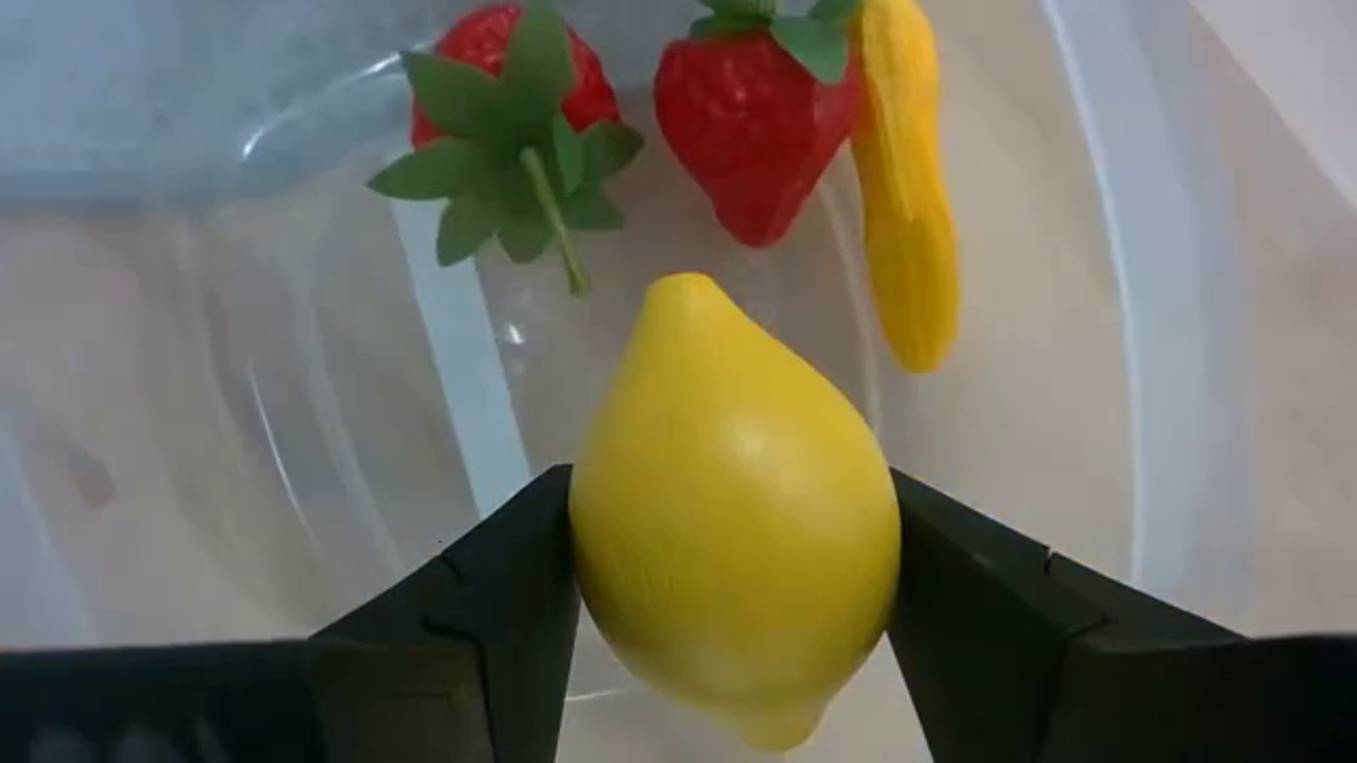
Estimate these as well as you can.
Operator: Grasp planning: width of the lemon at 732,494 (millimetres)? Leave out the unit.
Robot: 44
Operator: What's the straight distance from the lemon at 732,494 over to the red strawberry at 473,43 (millimetres)? Leave out the unit.
Robot: 73
